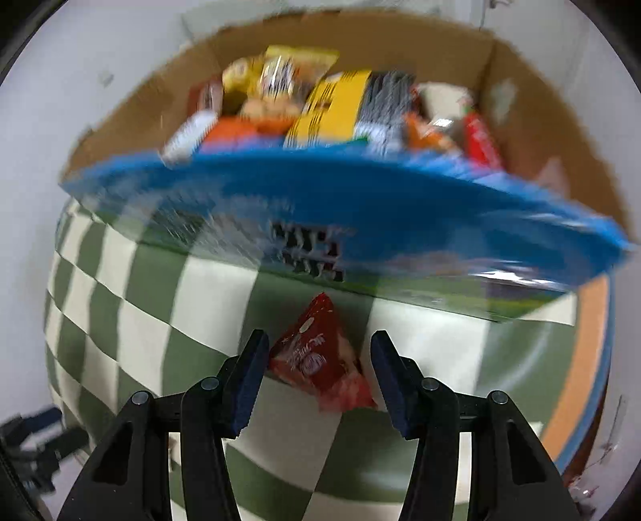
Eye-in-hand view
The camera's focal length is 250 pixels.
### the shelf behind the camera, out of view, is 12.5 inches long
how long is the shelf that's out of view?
12.5 inches

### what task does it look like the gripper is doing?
it seems to be picking up or putting down a small red packet near a box of packaged items.

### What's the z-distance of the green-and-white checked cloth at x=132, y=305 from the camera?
0.192 m

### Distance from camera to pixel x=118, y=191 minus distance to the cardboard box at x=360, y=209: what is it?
0.021 m

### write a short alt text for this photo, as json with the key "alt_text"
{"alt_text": "a black gripper reaching toward a small red packet on a checked cloth, with a box of colorful packages behind it"}

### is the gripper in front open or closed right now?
it's open

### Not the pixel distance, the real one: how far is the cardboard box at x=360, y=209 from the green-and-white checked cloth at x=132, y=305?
0.237 m

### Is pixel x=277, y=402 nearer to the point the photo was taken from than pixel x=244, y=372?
No

